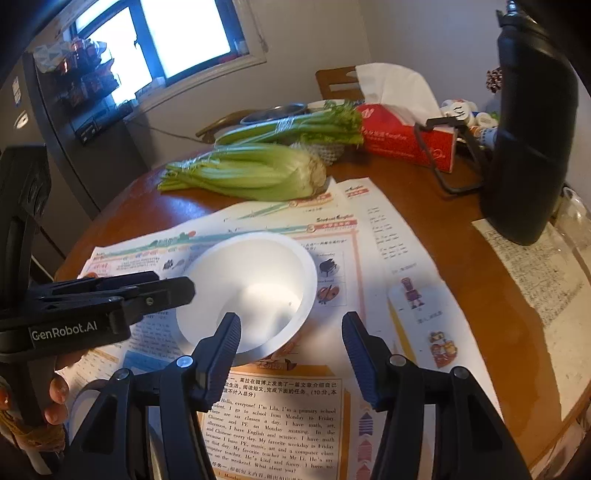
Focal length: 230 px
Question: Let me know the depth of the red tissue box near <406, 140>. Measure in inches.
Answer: 10.8 in

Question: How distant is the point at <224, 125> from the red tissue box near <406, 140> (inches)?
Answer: 45.6 in

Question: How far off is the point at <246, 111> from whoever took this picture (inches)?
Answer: 41.5 in

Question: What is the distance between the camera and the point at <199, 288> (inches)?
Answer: 6.6 in

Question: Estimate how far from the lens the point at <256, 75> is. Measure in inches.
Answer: 37.1 in

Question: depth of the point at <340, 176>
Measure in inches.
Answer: 12.2 in

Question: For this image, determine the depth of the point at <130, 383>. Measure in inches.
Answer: 2.3 in

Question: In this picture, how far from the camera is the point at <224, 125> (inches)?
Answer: 43.2 in

